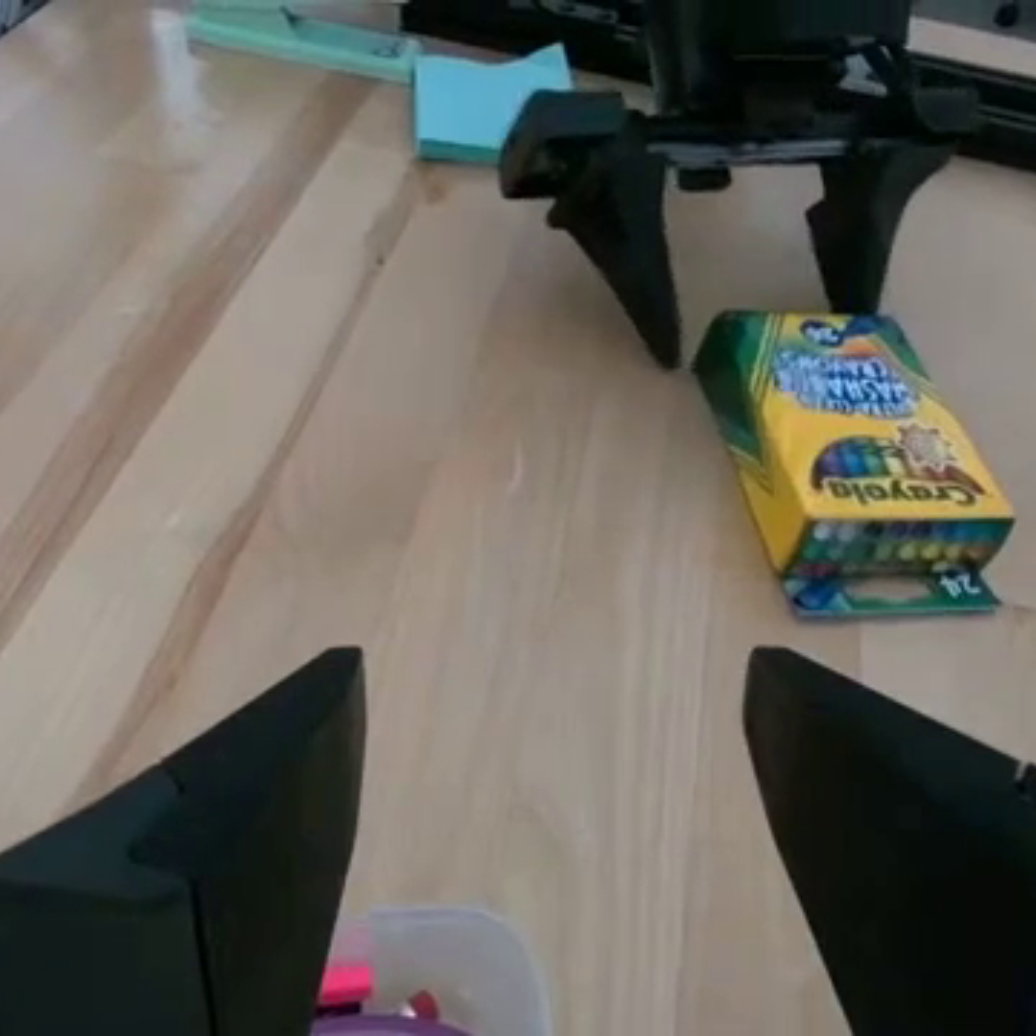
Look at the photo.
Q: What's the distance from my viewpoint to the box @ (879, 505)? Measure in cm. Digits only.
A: 27.6
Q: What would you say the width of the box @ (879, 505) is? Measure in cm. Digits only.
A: 7.5
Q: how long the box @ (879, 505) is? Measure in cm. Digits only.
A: 11.0
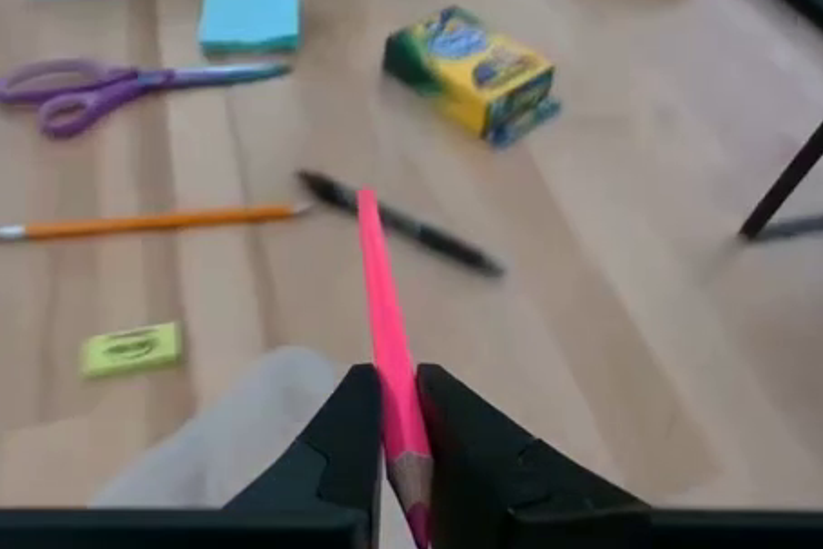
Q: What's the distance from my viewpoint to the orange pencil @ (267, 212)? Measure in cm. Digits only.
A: 35.1
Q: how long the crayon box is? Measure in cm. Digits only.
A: 11.7
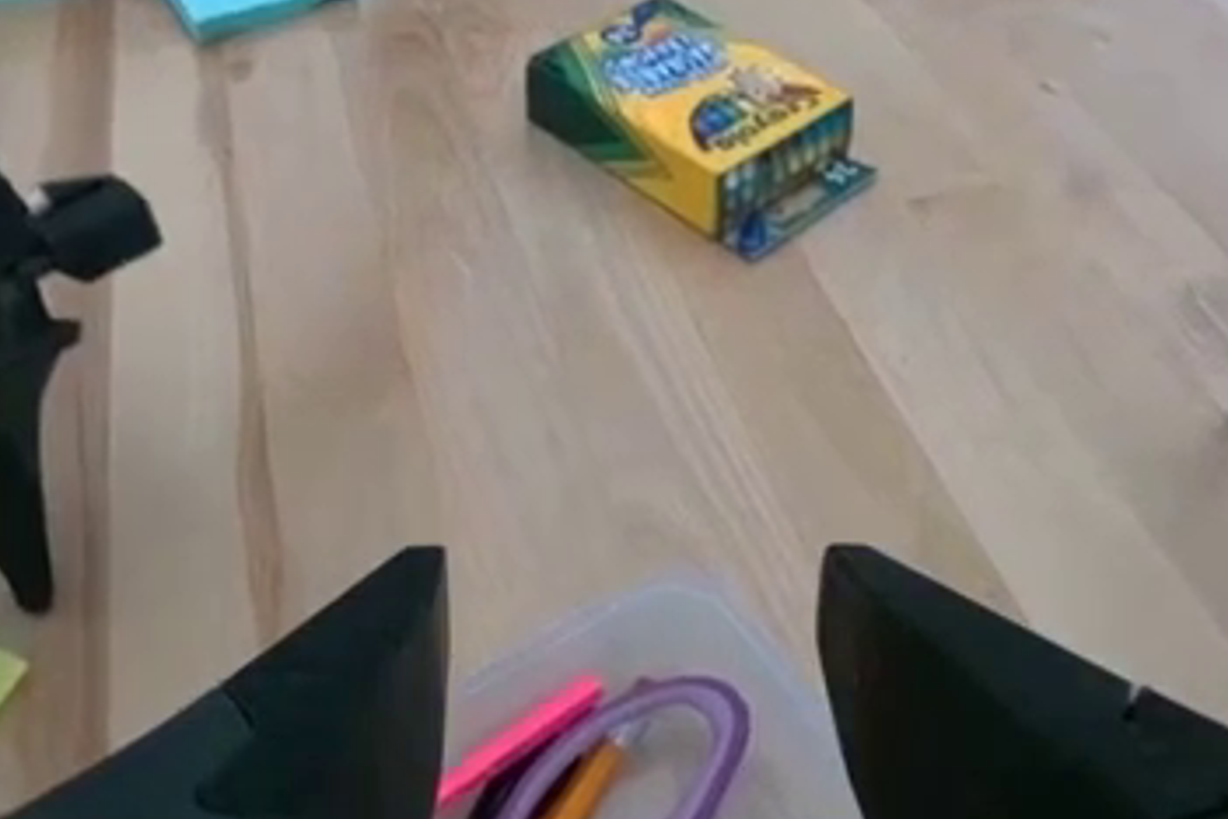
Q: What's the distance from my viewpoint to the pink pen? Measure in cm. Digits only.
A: 25.7
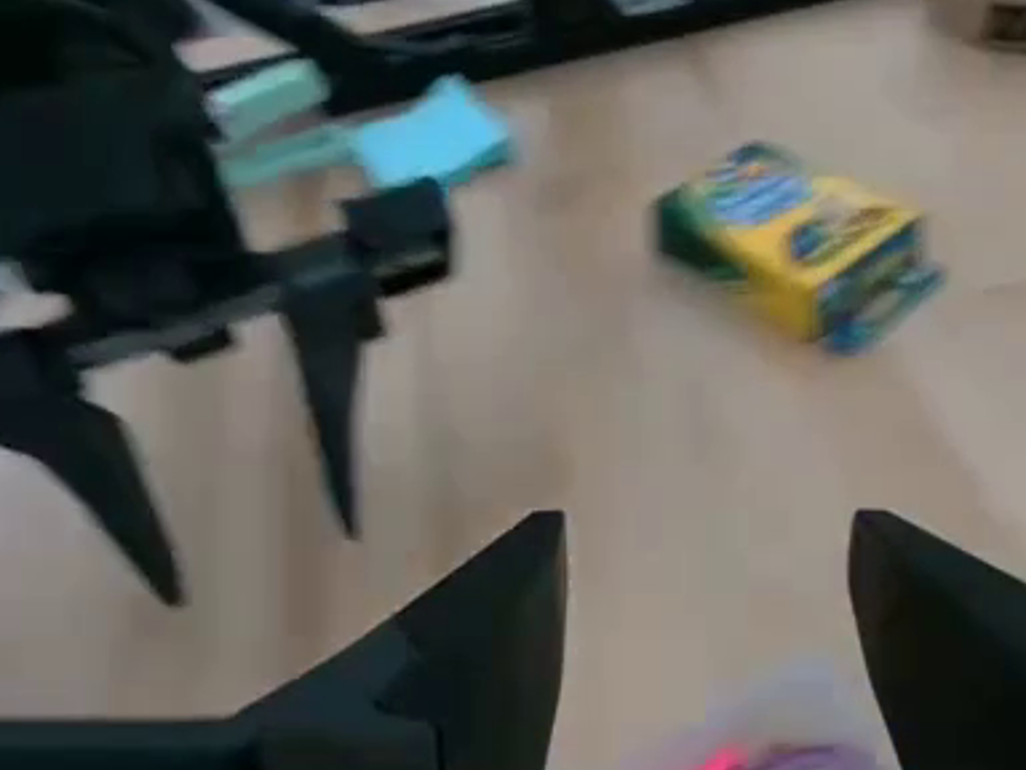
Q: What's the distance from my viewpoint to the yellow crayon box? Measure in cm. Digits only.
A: 37.0
